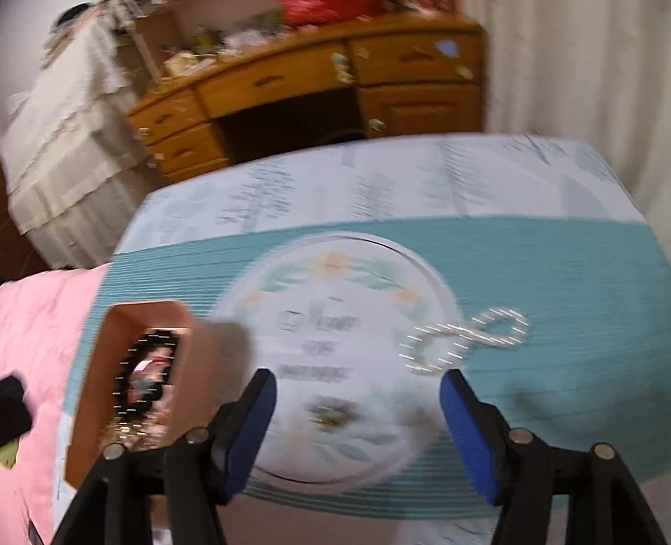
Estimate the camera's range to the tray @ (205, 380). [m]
0.200 meters
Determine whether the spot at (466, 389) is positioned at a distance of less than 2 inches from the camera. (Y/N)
N
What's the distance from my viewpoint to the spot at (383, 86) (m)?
0.736 meters
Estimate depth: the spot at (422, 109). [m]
0.768 meters
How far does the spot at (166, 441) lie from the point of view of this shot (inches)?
5.9 inches
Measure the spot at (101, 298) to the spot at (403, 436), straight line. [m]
0.392 meters
